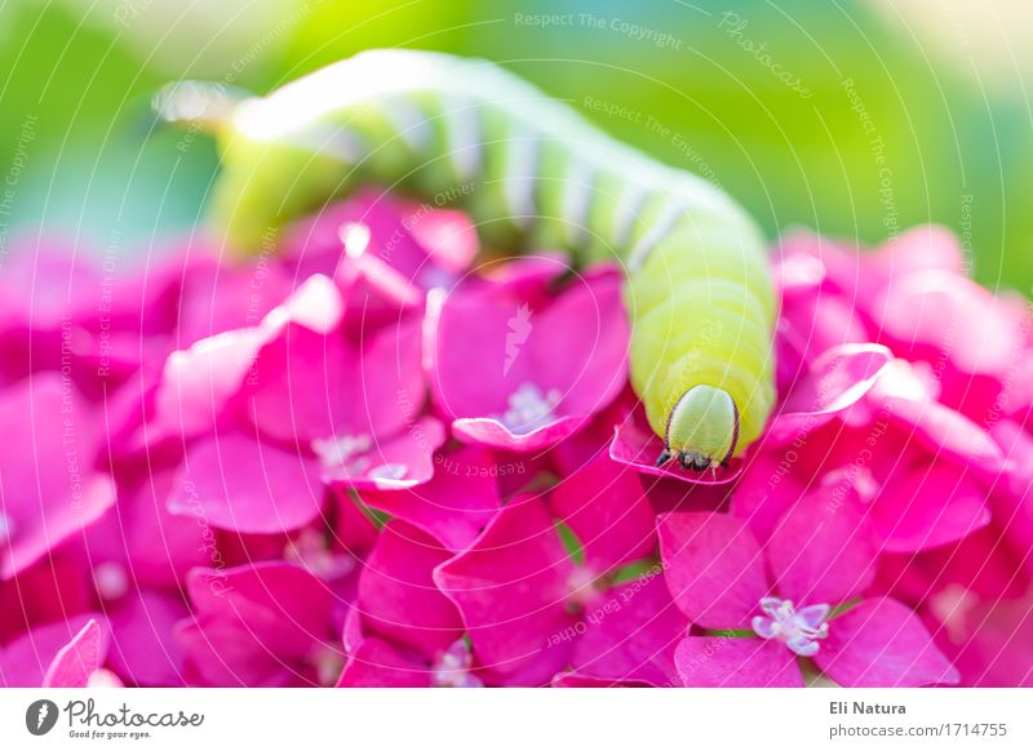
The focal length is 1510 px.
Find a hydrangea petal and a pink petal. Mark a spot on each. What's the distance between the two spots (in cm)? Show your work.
Hydrangea petal: pixel (511, 587), depth ~ 14.5 cm
Pink petal: pixel (526, 355), depth ~ 15.4 cm
Gap in the image plane ~ 2.3 cm
Depth gap = 15.4 - 14.5 = 0.9 cm
Straight-line distance = sqrt(gap in the image plane**2 + depth gap**2) = sqrt(2.3**2 + 0.9**2) = 2.5 cm
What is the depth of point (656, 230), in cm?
16.8
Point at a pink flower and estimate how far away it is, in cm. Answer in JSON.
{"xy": [789, 603], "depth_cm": 14.9}
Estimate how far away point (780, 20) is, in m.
0.179
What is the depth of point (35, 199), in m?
0.175
